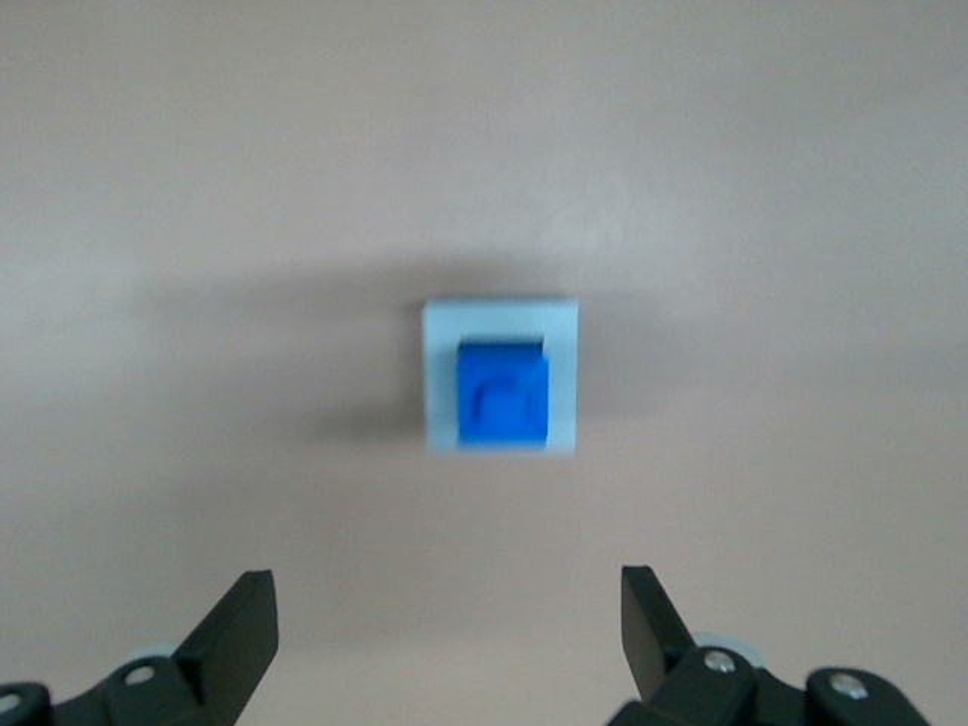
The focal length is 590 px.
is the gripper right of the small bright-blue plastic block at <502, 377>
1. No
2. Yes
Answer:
1.
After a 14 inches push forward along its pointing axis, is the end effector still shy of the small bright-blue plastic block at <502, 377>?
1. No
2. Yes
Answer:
1.
